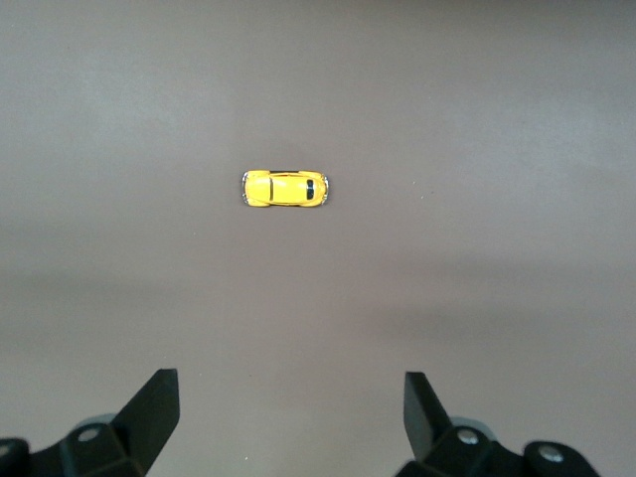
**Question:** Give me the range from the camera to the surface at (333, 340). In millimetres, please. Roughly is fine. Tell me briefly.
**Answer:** The surface at (333, 340) is at a depth of 565 millimeters.

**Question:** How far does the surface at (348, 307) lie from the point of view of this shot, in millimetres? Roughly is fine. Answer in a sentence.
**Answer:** The surface at (348, 307) lies at roughly 557 millimeters from the camera.

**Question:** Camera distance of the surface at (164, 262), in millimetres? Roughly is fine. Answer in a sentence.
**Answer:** From where the picture was taken, the surface at (164, 262) is about 544 millimeters away.

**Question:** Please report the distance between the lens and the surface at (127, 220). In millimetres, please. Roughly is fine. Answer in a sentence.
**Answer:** The estimated depth of the surface at (127, 220) from the camera is 533 millimeters.

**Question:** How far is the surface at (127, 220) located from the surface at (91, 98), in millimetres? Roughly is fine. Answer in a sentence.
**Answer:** The direct distance between the surface at (127, 220) and the surface at (91, 98) works out to 166 millimeters.

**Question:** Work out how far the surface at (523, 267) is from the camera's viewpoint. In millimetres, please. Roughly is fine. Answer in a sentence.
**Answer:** From the lens, the surface at (523, 267) is about 548 millimeters away.

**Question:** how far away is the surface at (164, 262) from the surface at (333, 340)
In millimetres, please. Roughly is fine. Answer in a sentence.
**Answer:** Between the surface at (333, 340) and the surface at (164, 262), the distance is 267 millimeters.

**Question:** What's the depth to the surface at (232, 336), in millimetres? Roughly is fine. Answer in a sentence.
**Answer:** Relative to the camera, the surface at (232, 336) sits at a depth of 564 millimeters.

